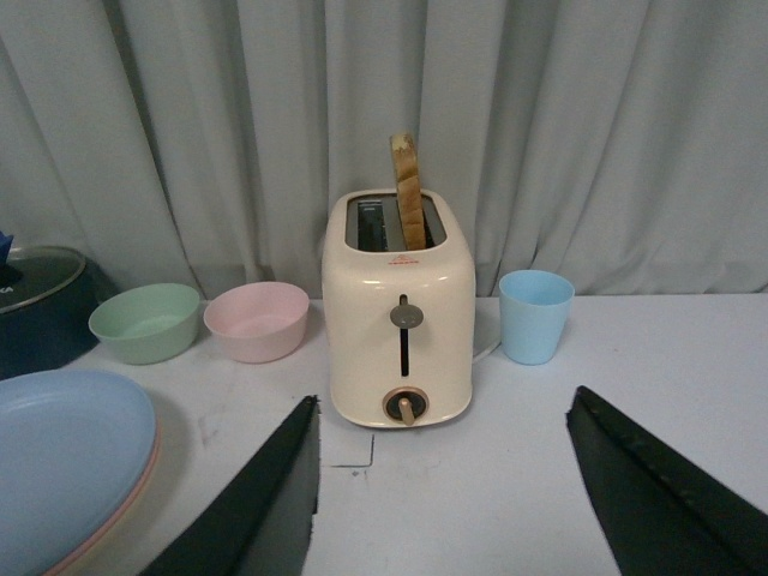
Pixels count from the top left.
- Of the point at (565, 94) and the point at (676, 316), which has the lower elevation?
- the point at (676, 316)
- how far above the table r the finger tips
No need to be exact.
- 10in
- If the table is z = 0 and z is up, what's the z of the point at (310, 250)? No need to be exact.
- 3in
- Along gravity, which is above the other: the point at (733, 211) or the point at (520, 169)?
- the point at (520, 169)
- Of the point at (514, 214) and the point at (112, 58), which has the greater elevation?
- the point at (112, 58)
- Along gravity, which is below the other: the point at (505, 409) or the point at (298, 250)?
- the point at (505, 409)
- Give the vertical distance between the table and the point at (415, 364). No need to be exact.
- 3in
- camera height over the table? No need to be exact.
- 13in
